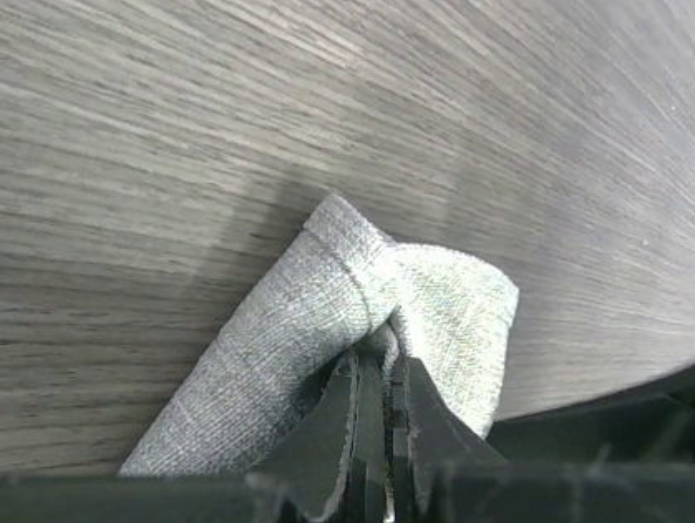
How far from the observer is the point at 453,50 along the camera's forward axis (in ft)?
0.58

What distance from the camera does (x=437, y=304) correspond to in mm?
151

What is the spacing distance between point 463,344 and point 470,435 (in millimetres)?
65

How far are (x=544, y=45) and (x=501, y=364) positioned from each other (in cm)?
10.8

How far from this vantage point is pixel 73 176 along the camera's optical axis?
4.44 inches

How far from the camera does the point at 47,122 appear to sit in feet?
0.35

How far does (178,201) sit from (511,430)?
124 mm

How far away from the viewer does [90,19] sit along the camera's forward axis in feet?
0.36

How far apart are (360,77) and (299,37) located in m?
0.02

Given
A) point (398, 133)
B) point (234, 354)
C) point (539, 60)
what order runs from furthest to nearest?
1. point (539, 60)
2. point (398, 133)
3. point (234, 354)

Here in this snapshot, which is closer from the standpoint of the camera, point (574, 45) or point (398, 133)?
point (398, 133)

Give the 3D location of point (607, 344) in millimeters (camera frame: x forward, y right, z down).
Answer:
(294, 122, 39)

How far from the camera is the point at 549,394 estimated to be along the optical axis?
0.26 metres

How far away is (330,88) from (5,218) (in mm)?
73

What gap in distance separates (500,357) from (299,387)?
0.190 feet

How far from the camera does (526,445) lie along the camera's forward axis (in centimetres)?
19.4

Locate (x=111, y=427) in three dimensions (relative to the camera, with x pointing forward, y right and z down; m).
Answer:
(0.125, -0.044, 0.031)

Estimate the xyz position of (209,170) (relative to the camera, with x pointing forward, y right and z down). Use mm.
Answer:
(130, -27, -18)

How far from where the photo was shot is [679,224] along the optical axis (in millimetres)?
335

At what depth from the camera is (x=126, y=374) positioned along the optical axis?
0.412ft

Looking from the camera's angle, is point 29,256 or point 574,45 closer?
point 29,256

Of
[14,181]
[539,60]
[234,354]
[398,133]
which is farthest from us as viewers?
[539,60]
